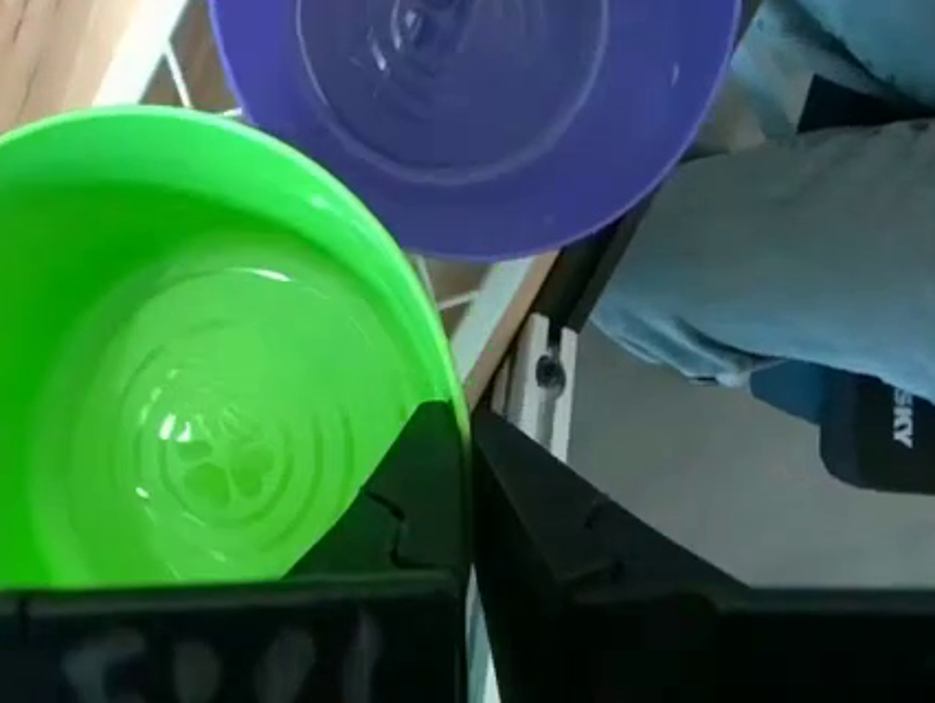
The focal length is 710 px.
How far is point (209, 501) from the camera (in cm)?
13.9
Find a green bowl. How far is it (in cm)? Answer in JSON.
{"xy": [128, 365], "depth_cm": 14.0}
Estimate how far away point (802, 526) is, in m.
1.265
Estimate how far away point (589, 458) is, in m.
1.152
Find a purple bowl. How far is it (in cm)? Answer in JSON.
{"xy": [479, 53], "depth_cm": 19.8}
